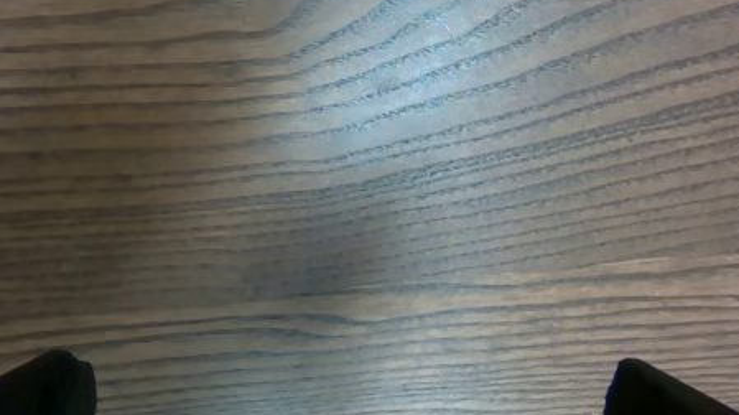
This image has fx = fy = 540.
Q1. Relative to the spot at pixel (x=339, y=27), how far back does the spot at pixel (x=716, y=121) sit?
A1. About 30 mm further away.

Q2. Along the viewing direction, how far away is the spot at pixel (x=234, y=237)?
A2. I'd estimate 194 mm.

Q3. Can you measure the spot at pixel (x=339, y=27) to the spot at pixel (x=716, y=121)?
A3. About 153 mm, straight-line.

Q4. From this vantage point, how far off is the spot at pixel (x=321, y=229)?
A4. Roughly 199 mm from the viewpoint.

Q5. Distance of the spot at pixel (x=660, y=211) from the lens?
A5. Approximately 219 mm.

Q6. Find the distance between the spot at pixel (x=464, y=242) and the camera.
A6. The depth is 208 mm.

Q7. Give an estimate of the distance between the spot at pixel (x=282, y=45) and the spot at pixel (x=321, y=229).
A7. Approximately 68 mm.

